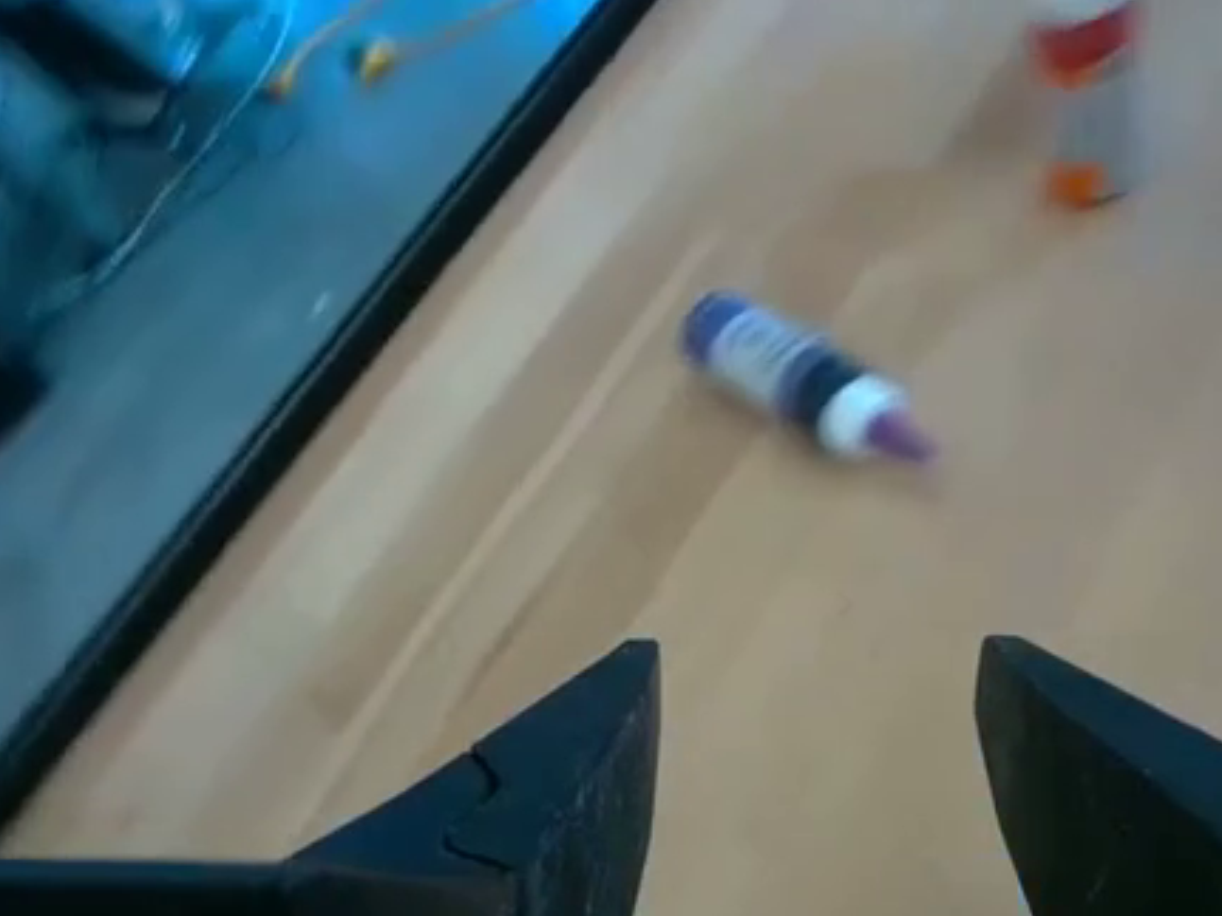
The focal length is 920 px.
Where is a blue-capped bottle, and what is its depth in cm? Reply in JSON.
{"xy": [778, 364], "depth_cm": 34.7}
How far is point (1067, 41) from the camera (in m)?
0.313
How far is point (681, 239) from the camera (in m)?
0.453
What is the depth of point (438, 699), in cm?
37.5
